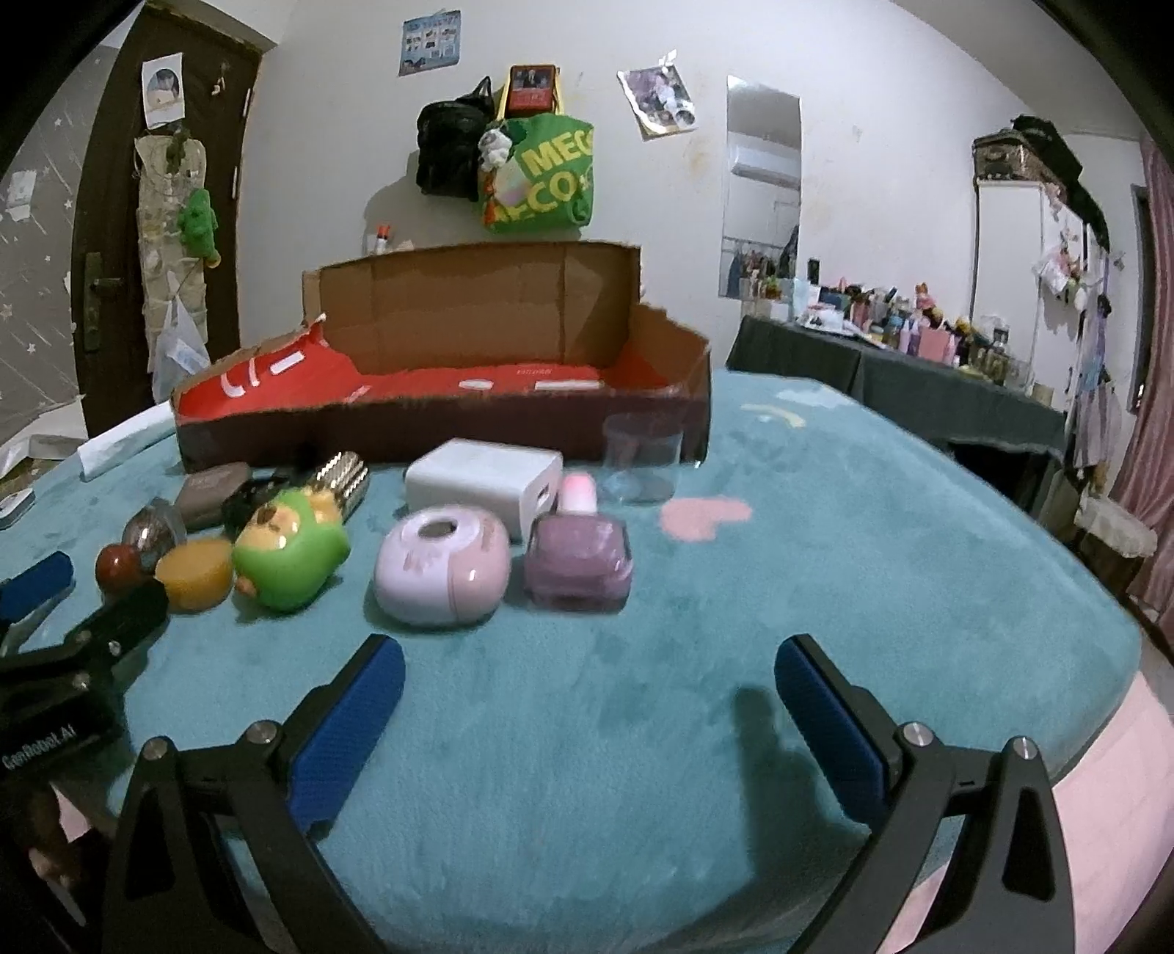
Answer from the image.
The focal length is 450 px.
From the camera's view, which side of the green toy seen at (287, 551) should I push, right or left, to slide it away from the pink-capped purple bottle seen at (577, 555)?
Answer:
right
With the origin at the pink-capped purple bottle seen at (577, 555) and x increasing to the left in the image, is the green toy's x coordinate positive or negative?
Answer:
positive
